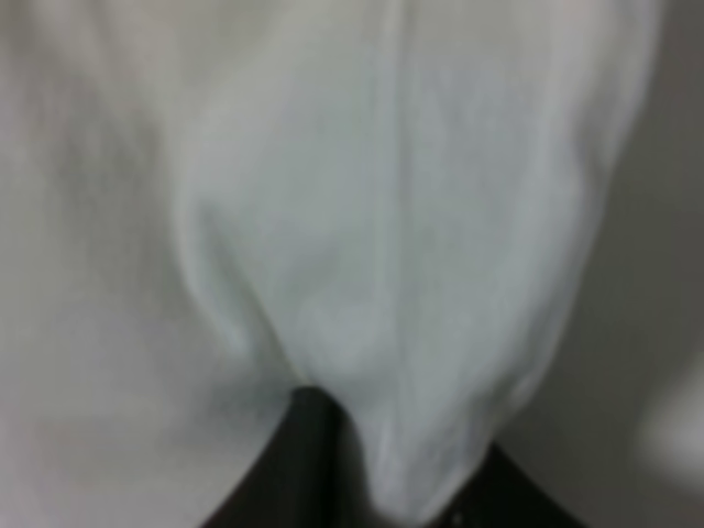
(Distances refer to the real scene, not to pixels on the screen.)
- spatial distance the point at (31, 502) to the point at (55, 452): 11 millimeters.
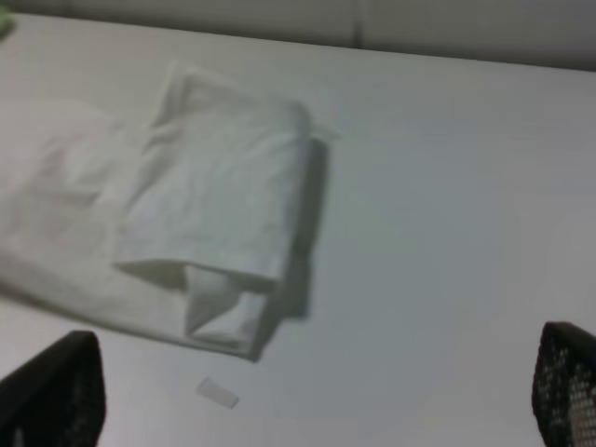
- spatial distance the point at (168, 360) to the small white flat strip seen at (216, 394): 42 millimeters.
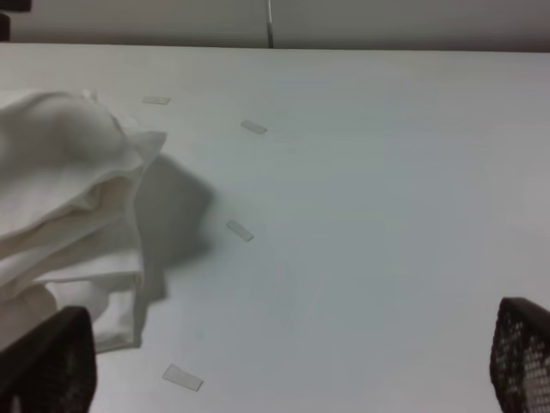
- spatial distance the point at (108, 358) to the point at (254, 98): 321 millimeters.
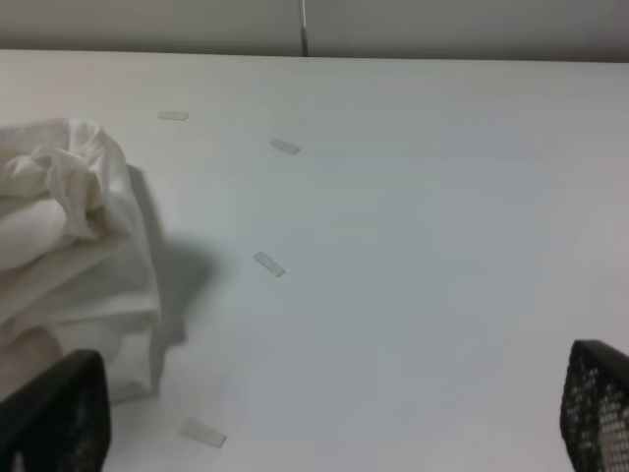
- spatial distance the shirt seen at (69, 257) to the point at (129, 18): 437 millimeters.
